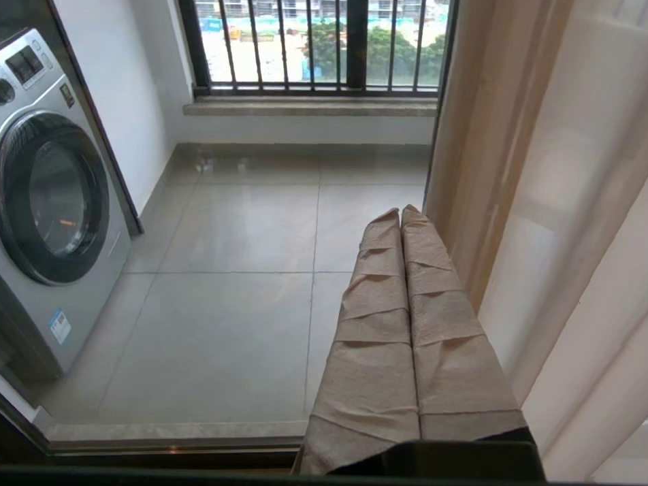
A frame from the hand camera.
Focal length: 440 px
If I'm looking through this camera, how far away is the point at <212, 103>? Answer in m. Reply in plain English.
The point at <212, 103> sits about 1.99 m away.
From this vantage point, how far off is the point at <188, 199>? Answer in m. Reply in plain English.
Depth: 1.88 m.
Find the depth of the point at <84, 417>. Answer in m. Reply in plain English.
About 1.25 m from the camera.
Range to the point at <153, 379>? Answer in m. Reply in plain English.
1.31 m from the camera.
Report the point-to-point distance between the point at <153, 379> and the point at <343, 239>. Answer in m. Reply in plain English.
Around 0.78 m, point to point.
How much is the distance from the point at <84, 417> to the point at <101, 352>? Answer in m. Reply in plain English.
Approximately 0.20 m.
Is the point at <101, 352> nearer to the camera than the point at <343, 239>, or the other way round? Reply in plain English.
The nearer one is the point at <101, 352>.
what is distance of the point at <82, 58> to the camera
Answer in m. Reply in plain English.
Looks like 1.38 m.
